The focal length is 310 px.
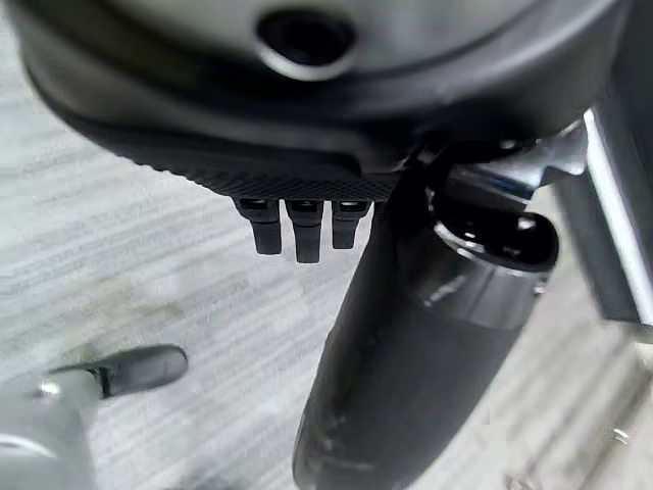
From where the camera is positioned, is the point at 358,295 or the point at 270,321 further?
the point at 270,321

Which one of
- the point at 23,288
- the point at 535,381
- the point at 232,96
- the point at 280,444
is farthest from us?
the point at 535,381

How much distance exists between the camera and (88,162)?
516 mm

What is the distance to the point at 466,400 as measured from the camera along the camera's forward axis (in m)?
0.07

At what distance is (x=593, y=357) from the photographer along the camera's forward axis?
1.11 meters

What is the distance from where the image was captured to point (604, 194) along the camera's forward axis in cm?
95.8

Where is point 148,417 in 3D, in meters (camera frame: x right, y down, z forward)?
(-0.321, 0.266, 0.514)

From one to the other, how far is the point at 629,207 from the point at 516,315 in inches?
51.92

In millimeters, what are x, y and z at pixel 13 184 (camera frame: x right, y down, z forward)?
(-506, -112, 471)

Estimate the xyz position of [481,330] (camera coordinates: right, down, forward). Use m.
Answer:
(0.028, 0.015, 0.063)

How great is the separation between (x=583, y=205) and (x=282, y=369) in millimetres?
1082

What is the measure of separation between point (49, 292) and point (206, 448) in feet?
1.18

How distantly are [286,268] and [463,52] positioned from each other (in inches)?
23.81

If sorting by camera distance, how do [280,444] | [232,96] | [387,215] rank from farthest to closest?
[280,444] → [387,215] → [232,96]

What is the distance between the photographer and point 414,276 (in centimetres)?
6.3

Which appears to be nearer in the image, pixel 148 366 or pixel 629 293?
pixel 148 366

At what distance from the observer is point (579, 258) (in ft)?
3.71

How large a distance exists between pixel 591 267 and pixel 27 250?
151.9 cm

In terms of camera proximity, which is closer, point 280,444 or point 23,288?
point 23,288

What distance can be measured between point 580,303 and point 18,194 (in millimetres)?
1518

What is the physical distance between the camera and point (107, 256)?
51.3cm

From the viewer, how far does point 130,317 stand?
0.52 meters

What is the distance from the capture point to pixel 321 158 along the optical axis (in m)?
0.06
